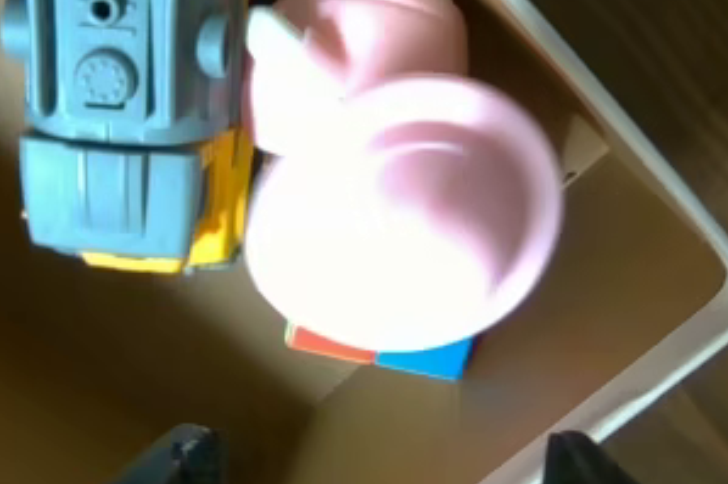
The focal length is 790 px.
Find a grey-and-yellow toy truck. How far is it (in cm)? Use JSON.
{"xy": [122, 20], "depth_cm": 16.2}
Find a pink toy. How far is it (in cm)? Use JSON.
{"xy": [410, 200], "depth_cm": 15.9}
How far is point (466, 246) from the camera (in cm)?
16.1
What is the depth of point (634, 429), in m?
0.290
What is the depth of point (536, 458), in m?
0.169
